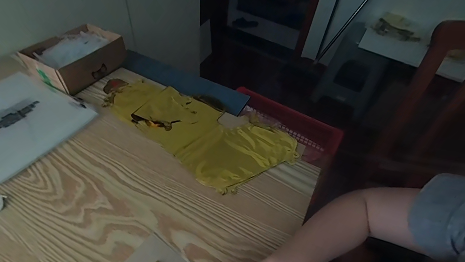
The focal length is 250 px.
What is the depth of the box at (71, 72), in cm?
60.2
